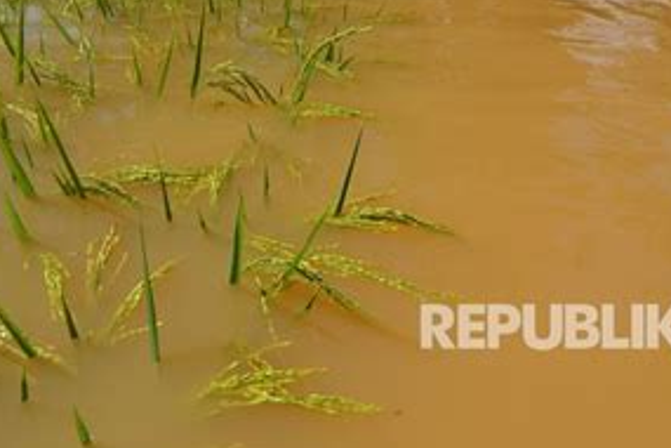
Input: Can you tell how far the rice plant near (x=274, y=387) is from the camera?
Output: Approximately 157 centimetres
